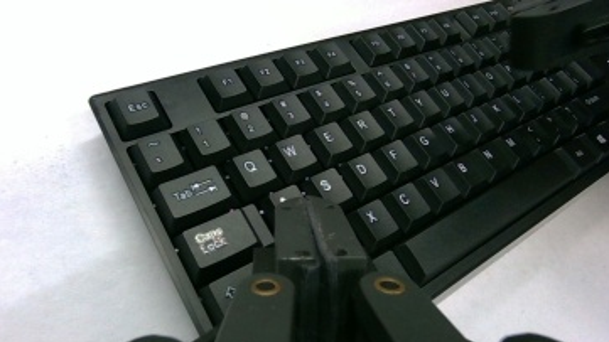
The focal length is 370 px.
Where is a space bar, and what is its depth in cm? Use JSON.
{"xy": [439, 246], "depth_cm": 14.2}
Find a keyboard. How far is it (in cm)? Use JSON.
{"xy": [385, 120], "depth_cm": 16.5}
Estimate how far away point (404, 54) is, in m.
0.193
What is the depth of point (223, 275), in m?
0.123
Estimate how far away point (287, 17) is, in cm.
21.8
